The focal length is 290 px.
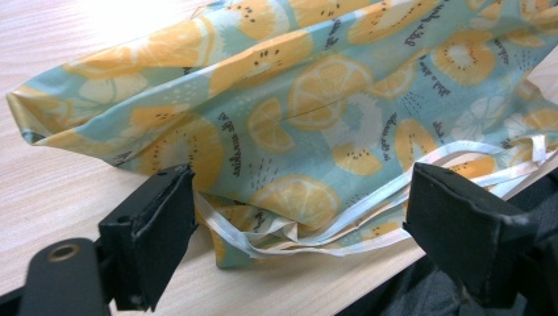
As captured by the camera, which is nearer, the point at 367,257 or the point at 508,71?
the point at 367,257

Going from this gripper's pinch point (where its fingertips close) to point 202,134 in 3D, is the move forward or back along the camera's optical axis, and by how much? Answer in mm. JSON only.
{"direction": "forward", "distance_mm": 29}

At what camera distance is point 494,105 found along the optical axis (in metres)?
0.207

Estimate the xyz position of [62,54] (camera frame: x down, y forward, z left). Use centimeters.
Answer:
(-7.8, 21.3, 16.3)

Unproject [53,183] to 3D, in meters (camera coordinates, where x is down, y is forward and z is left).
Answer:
(0.015, 0.167, 0.133)

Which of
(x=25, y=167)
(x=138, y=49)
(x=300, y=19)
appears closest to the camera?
(x=138, y=49)

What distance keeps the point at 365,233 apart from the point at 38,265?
153mm

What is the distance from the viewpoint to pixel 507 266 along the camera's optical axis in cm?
6.1

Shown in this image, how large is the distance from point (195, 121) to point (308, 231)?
0.286 ft

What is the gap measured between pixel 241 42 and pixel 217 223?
0.091 metres

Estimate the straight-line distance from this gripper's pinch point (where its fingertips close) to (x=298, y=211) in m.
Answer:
0.052

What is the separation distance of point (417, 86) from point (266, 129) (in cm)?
10.9

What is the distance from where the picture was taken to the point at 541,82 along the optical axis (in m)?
0.249

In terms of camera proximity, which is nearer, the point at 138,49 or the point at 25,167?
the point at 138,49

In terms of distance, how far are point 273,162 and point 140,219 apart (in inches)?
4.05

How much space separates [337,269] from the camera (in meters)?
0.160

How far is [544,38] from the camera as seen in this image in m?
0.212

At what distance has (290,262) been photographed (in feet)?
0.524

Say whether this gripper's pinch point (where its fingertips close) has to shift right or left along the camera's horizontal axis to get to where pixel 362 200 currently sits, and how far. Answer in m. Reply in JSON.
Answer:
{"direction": "right", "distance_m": 0.041}

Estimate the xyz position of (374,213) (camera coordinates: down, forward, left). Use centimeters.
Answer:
(3.4, 17.3, -5.8)

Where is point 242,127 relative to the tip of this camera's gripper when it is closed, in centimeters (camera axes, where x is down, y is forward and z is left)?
(-2.4, 4.2, 2.9)

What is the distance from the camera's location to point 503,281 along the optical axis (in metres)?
0.061

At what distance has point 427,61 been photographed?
0.189 meters

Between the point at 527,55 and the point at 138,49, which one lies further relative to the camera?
the point at 527,55

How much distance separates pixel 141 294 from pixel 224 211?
98mm

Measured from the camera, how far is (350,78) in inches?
6.70

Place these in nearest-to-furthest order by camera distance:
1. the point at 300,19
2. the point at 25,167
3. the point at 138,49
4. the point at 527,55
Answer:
the point at 138,49
the point at 300,19
the point at 25,167
the point at 527,55
